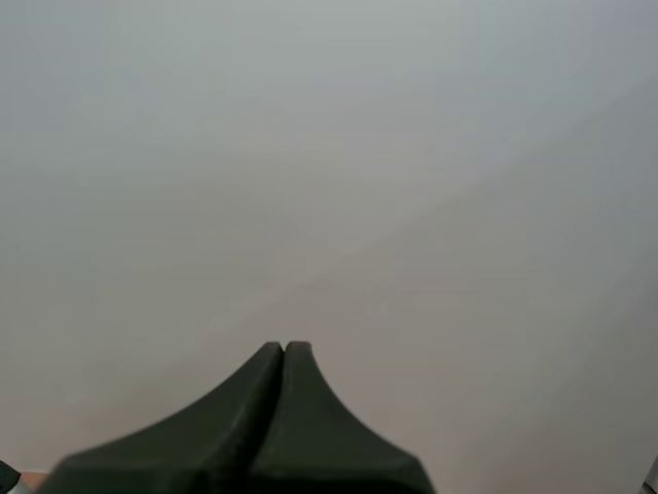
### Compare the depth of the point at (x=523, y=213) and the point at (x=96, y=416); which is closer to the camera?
the point at (x=523, y=213)

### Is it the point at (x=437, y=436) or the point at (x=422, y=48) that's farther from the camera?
the point at (x=437, y=436)

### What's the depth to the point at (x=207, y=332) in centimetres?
42.9 cm

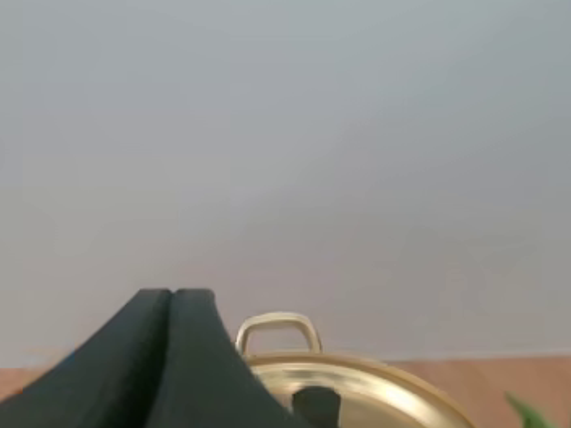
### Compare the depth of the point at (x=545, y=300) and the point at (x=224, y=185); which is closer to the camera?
the point at (x=224, y=185)

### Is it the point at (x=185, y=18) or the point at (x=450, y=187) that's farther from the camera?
the point at (x=450, y=187)

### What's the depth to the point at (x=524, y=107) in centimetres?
47.6 cm

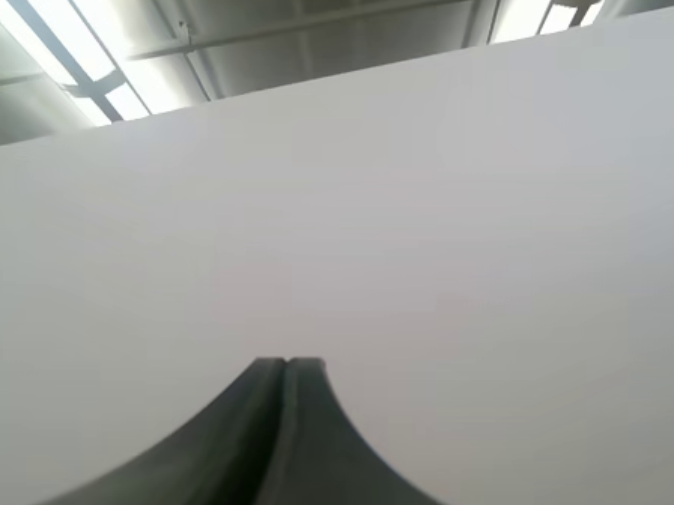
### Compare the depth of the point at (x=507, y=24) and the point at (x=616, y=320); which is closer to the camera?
the point at (x=616, y=320)

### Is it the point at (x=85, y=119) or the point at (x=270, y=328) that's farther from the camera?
the point at (x=85, y=119)

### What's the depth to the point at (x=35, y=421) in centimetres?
49.4 cm

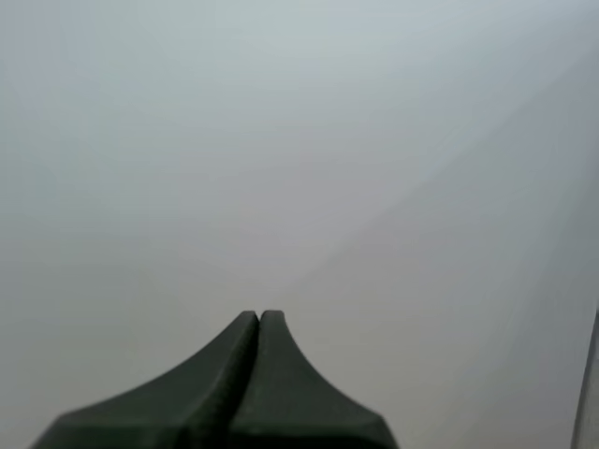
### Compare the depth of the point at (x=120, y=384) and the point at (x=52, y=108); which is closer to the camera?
the point at (x=52, y=108)

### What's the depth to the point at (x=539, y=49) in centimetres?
33.7 cm

